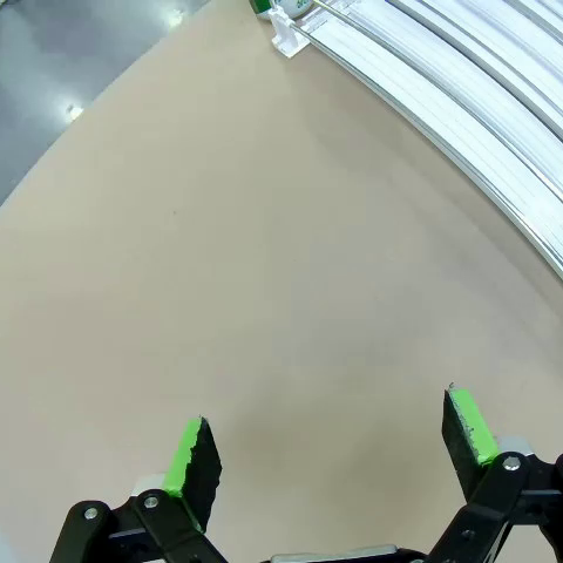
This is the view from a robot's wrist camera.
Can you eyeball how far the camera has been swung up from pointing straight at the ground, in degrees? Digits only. 14
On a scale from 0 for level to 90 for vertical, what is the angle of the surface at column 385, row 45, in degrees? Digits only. 1
